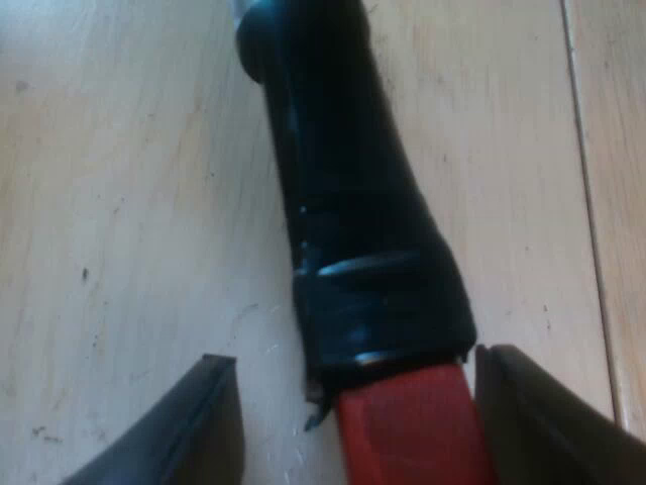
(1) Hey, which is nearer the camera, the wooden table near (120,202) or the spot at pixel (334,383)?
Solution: the spot at pixel (334,383)
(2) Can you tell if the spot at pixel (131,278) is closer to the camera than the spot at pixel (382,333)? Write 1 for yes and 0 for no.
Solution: 0
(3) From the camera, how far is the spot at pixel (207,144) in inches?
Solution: 9 in
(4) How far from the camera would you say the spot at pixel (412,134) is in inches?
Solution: 9 in
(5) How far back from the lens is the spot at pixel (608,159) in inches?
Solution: 9 in
